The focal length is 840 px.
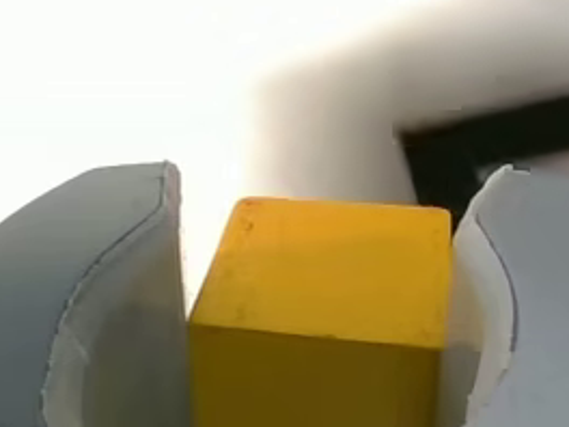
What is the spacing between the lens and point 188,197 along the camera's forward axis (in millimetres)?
249

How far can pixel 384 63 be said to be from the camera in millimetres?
220

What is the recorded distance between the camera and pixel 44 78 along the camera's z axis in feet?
0.770

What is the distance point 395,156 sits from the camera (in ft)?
0.763

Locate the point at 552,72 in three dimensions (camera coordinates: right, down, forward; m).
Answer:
(0.065, -0.034, 0.216)

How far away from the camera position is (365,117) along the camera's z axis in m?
0.228

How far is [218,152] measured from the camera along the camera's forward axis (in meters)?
0.240

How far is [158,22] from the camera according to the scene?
222mm

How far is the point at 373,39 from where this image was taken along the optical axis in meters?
0.217

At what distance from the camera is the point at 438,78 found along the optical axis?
0.722ft
